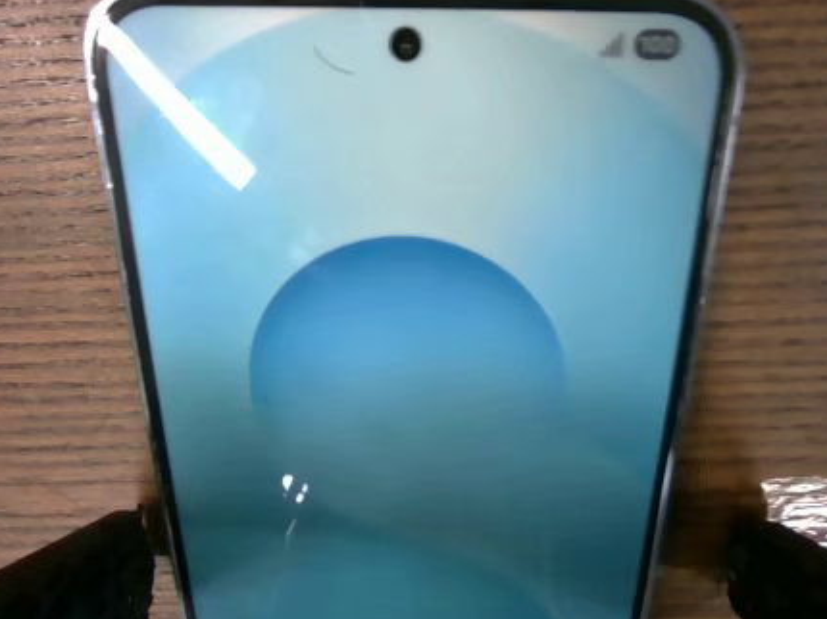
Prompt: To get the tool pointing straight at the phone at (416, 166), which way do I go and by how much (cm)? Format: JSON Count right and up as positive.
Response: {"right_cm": -0.3, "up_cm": 5.7}

